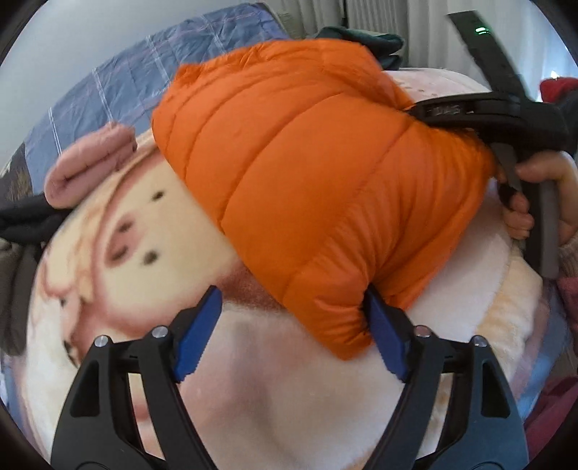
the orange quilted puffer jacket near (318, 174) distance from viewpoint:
95 mm
